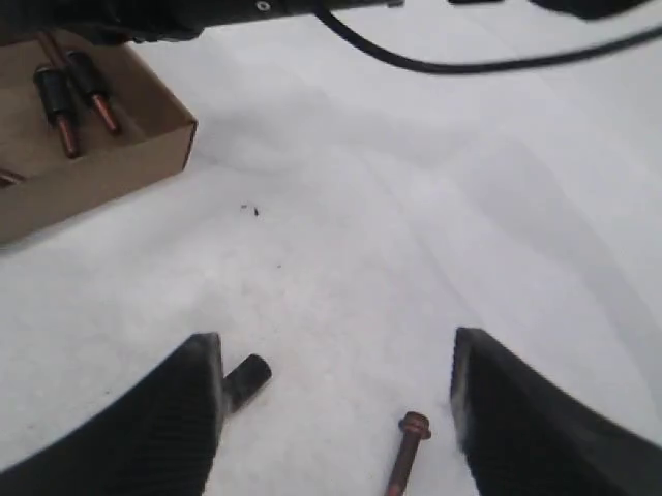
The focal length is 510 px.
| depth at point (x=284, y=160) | 37.4 cm |
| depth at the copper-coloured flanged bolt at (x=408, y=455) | 28.2 cm |
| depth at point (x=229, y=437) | 26.3 cm |
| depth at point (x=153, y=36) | 25.2 cm |
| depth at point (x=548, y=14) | 59.3 cm |
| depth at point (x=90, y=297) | 27.3 cm |
